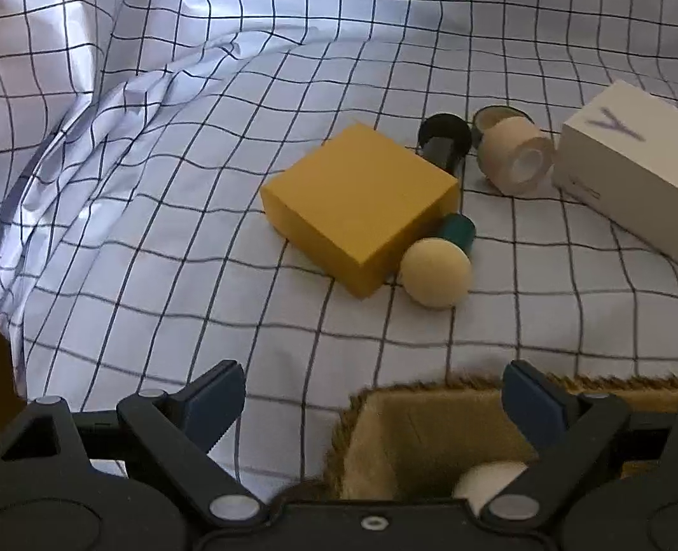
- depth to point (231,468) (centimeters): 22.6
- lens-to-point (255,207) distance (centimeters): 30.7
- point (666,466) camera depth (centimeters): 5.8
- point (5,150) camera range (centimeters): 25.9
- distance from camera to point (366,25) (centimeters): 44.2
